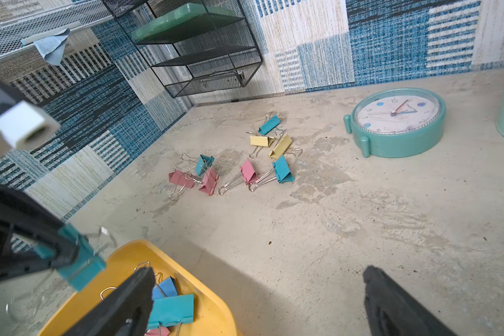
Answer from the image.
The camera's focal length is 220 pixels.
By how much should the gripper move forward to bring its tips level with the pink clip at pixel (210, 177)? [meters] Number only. 0.315
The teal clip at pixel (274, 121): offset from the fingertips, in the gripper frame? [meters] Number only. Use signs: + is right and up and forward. 0.033, -0.077, 0.438
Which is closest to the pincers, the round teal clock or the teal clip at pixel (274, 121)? round teal clock
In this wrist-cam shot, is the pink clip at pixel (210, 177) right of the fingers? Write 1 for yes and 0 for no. 0
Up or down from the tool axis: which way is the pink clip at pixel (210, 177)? down
